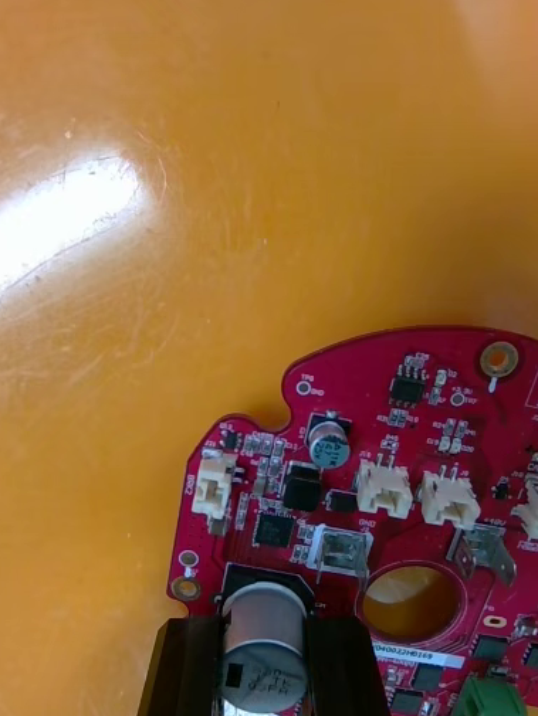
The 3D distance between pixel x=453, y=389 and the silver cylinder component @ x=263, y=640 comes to 52 millimeters.
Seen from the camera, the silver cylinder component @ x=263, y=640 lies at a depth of 89 millimeters.
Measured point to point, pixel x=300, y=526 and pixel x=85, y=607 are 49 millimeters apart.
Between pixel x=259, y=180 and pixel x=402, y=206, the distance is 26 millimeters.
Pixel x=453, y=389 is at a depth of 93 millimeters.
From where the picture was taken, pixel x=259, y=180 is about 100 millimeters away.
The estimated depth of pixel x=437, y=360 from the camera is 92 millimeters.
